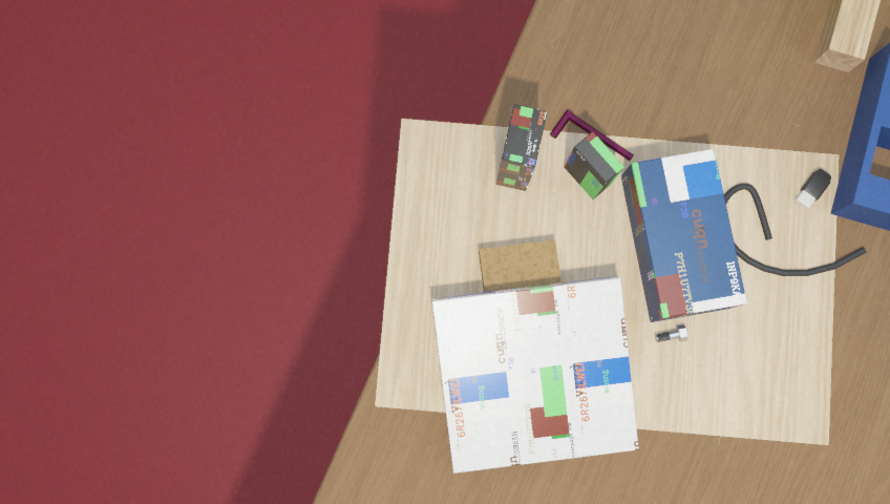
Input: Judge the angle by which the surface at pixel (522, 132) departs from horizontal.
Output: around 0 deg
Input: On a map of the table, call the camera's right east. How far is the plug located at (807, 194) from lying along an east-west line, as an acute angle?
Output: around 52 deg
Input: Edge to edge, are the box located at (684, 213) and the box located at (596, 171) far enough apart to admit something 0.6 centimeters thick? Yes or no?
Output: yes
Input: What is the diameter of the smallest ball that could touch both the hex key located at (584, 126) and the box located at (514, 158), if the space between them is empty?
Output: around 1.3 centimeters
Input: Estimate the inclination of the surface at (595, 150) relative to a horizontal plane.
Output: around 0 deg
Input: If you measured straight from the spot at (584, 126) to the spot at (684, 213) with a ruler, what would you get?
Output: around 12.7 centimeters
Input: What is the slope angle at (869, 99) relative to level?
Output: around 90 deg
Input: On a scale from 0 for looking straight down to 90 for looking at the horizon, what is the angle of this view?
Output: around 8 deg
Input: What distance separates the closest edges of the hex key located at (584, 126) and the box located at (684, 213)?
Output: around 1.2 centimeters
